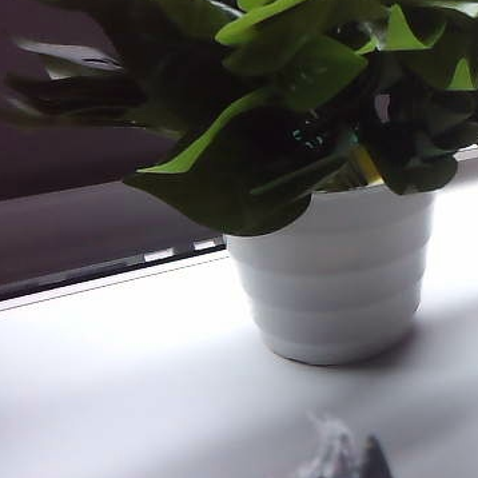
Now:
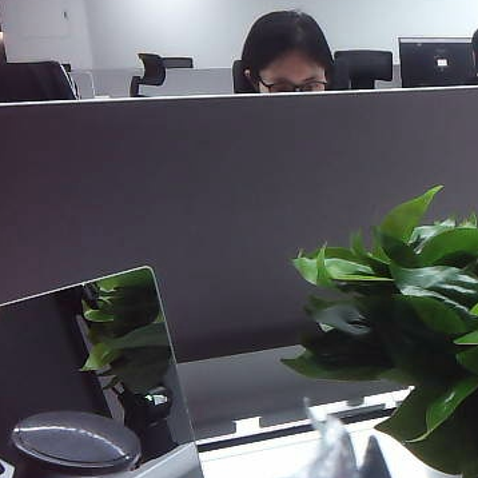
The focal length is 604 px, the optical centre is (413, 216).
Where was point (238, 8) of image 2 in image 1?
out of view
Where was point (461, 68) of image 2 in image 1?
out of view
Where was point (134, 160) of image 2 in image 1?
out of view
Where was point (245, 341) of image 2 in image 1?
[20, 188]
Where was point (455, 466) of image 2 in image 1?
[240, 217]
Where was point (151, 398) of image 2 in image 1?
out of view
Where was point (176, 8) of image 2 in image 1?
out of view
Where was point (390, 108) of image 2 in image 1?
out of view
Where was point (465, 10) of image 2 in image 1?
out of view
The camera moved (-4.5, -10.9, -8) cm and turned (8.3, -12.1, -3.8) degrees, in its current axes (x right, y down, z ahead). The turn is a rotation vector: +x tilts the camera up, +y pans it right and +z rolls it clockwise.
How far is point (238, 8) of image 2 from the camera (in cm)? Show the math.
Match in image 1: out of view, so can't triangulate
Depth ≈ 572.8 cm
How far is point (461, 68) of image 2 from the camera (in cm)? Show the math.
Match in image 1: out of view, so can't triangulate
Depth ≈ 403.0 cm
